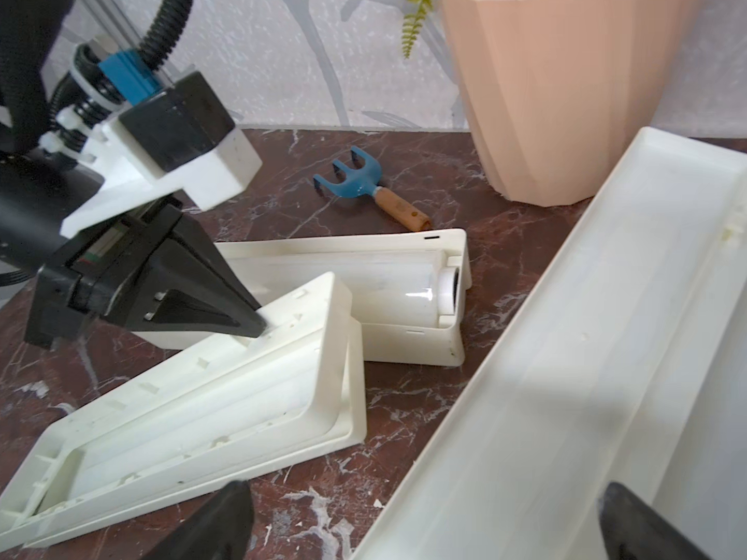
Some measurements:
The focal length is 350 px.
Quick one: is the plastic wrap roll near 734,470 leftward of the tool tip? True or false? False.
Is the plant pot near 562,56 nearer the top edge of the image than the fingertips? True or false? True.
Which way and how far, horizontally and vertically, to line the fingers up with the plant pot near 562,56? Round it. It needs 9 cm right and 12 cm up.
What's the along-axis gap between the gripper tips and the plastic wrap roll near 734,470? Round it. Still 5 cm.
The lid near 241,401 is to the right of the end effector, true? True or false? False.
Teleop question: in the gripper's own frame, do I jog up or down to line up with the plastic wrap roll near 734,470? Shift down.
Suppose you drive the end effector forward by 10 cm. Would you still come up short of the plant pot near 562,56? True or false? True.
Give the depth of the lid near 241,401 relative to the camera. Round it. It's roughly 25 cm from the lens.
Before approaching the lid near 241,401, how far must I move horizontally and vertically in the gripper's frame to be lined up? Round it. You'd move 13 cm left and 8 cm down.
